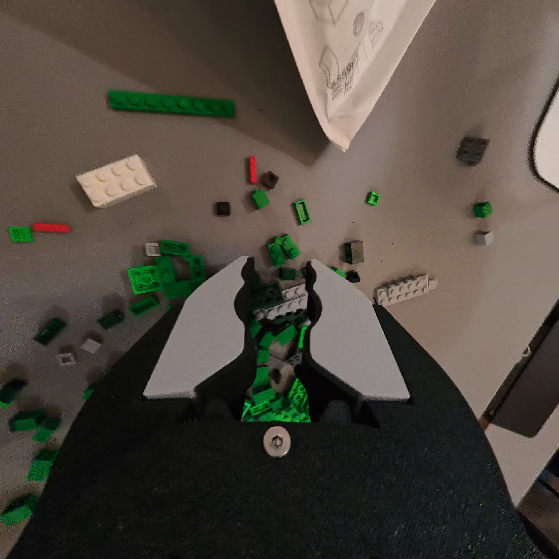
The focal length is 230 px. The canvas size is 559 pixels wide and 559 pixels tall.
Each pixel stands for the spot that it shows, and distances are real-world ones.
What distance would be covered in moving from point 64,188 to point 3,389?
123mm

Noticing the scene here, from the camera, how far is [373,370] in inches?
2.69

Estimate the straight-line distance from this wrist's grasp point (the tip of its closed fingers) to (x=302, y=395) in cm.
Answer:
11.8

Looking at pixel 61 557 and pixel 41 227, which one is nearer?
pixel 61 557

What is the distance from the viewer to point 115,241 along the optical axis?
140 millimetres

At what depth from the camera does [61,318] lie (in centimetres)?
14.2

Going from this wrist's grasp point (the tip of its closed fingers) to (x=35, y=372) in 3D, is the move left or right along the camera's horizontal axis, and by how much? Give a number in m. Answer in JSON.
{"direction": "left", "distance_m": 0.151}

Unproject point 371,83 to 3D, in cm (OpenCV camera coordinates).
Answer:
(5.4, -11.5, 13.8)

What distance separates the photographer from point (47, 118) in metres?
0.120

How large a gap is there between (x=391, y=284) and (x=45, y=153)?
237 millimetres

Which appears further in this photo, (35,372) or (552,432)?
(552,432)

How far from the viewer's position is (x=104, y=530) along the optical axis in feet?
0.126

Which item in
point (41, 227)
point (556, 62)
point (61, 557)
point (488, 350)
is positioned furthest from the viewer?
point (488, 350)

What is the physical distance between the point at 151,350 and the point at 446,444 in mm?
81

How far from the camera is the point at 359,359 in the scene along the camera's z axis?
0.071m

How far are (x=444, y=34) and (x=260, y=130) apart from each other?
144mm

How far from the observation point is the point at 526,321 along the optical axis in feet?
0.800

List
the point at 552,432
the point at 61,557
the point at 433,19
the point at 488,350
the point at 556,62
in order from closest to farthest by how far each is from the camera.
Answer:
the point at 61,557 < the point at 433,19 < the point at 556,62 < the point at 488,350 < the point at 552,432

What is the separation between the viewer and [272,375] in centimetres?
18.4

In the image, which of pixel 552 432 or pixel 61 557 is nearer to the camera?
pixel 61 557

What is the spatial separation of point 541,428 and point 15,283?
541mm

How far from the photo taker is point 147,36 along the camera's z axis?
12.2 centimetres

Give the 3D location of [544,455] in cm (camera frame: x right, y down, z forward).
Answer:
(35.2, 23.5, 31.2)

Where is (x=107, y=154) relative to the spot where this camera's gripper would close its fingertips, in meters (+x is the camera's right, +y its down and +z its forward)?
(-0.095, -0.059, -0.014)

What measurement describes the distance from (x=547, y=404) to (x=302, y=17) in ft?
1.484

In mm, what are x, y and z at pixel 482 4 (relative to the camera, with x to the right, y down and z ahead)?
(138, -187, 160)

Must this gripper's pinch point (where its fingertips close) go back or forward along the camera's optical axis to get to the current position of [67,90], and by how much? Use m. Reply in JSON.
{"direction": "back", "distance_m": 0.023}
